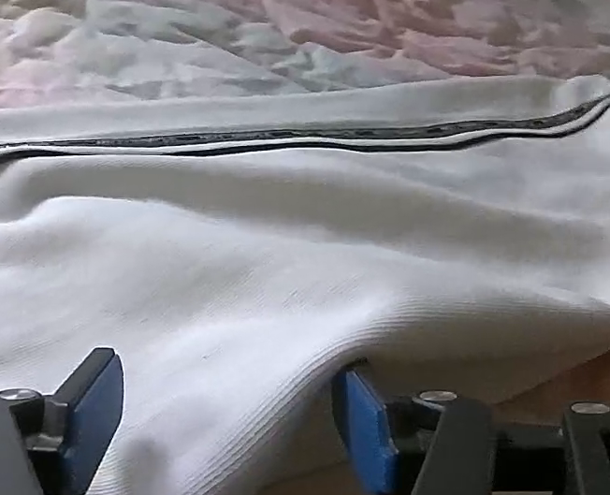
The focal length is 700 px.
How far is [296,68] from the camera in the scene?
0.550 m

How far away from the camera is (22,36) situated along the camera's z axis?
1.609ft

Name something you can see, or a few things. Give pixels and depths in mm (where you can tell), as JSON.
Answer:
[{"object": "woven printed tape", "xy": [161, 141]}, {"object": "bedspread", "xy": [55, 23], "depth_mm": 520}]

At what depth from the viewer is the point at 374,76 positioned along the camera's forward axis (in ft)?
1.861

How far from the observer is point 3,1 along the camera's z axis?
53.1 cm

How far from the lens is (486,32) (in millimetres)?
721

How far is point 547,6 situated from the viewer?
0.835 metres

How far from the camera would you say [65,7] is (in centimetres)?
56.1
